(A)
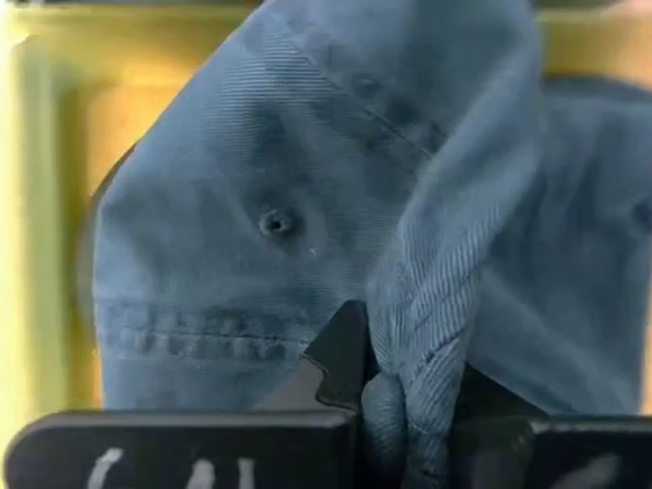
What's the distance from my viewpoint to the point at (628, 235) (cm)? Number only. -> 14.0
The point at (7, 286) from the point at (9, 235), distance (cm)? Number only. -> 2.0
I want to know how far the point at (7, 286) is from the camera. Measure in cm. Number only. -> 17.2
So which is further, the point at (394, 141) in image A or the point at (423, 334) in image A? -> point at (394, 141) in image A
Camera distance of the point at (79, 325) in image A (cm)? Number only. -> 20.7
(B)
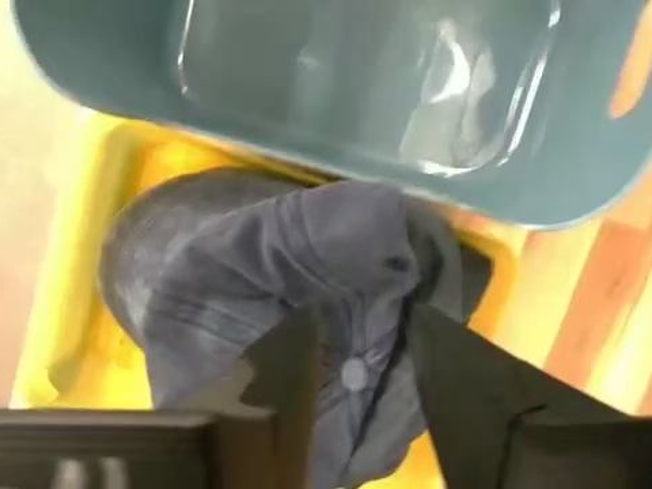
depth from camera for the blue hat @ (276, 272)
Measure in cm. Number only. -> 20.2
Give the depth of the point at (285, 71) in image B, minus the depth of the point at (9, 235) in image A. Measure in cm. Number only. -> 11.9
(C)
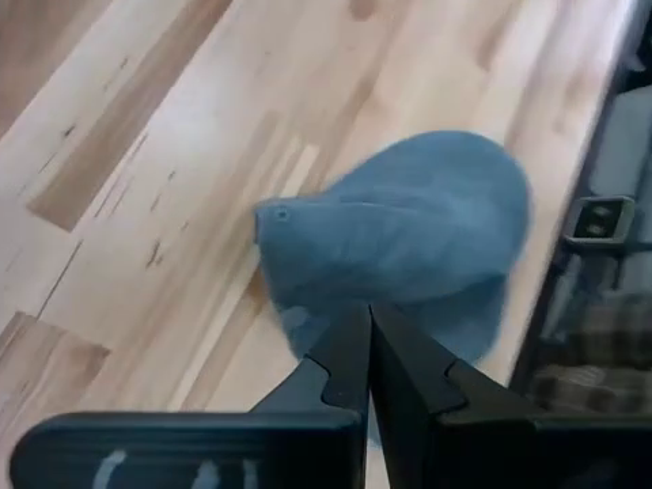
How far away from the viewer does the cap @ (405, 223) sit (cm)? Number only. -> 21.4
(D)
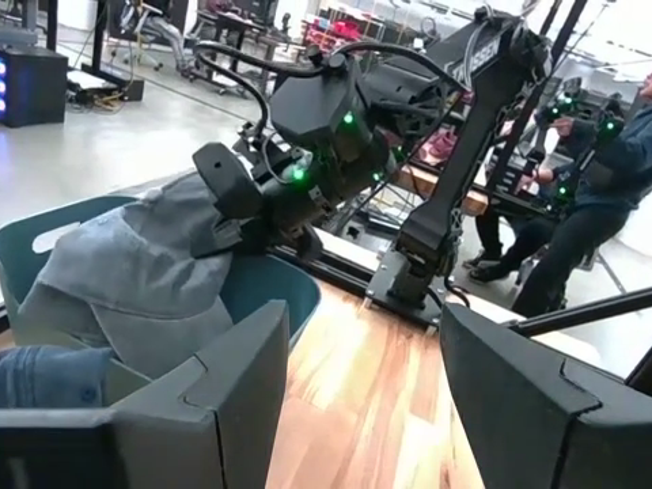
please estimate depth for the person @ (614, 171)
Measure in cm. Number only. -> 184.3
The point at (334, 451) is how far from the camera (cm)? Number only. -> 43.4
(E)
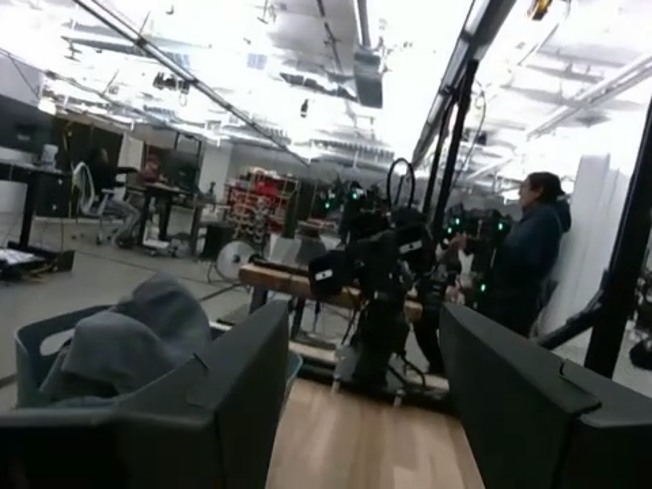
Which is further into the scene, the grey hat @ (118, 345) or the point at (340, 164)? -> point at (340, 164)
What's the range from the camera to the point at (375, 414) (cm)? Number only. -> 69.3
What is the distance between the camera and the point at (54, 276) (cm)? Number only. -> 405.4
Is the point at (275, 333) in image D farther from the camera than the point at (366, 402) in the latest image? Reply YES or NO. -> NO
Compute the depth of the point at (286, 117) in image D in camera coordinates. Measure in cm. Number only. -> 33.4
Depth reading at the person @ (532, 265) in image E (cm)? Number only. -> 210.2
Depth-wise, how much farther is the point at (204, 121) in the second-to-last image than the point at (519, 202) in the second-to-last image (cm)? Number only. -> 243.9
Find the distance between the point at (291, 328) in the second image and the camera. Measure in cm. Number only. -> 8.7
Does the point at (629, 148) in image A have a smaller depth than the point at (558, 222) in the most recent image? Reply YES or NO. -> YES
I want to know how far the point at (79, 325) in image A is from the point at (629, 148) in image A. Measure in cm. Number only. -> 23.6
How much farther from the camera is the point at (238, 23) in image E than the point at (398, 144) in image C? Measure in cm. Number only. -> 428.1
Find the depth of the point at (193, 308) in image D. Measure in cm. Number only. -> 39.7
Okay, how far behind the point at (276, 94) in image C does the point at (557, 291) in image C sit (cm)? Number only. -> 11.4
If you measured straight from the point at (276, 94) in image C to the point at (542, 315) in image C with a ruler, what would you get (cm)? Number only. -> 28.4
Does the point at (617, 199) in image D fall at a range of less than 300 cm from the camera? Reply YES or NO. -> YES
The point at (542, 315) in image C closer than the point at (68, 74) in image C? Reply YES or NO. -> NO
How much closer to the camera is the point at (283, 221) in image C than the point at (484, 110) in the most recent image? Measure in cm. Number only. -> 420.6
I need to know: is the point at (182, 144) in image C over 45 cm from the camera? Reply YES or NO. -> NO
